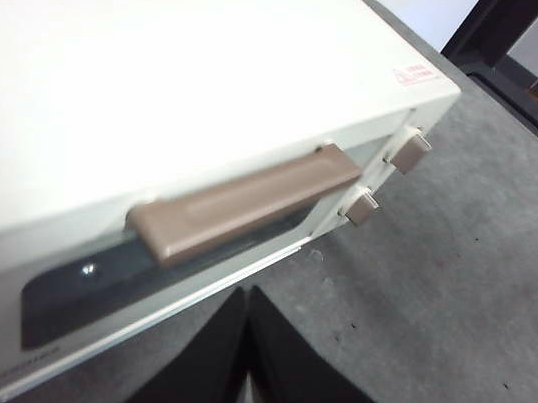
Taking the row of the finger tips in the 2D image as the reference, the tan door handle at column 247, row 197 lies above it.
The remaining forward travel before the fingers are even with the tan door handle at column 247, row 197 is 3.8 in.
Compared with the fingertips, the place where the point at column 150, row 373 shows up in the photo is lower.
